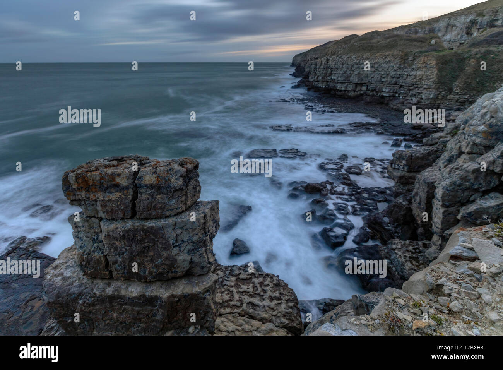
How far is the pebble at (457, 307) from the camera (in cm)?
357.8
